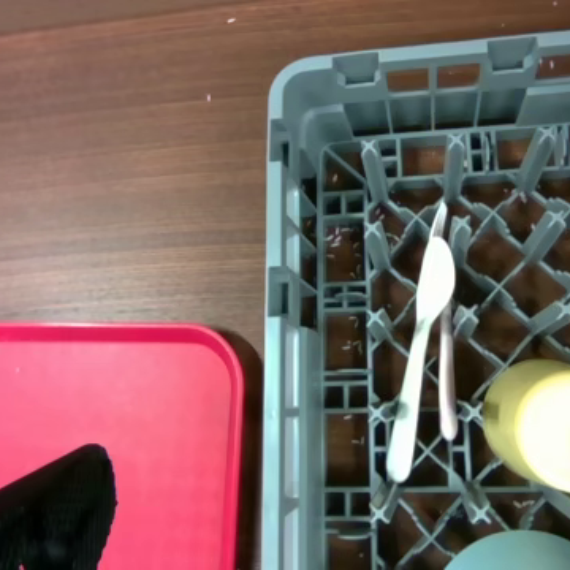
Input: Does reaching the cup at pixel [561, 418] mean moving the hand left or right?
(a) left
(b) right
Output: (b)
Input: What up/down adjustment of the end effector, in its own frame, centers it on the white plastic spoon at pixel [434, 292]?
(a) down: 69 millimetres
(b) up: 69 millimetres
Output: (a)
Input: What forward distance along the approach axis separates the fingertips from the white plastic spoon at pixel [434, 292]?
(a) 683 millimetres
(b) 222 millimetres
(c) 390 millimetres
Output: (b)
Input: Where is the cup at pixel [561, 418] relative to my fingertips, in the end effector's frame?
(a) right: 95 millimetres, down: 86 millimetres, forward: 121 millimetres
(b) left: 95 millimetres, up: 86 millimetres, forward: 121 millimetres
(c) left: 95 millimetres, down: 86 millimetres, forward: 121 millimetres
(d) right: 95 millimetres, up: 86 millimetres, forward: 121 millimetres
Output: (a)
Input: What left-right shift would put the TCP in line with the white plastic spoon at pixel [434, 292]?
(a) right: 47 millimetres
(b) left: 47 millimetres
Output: (a)
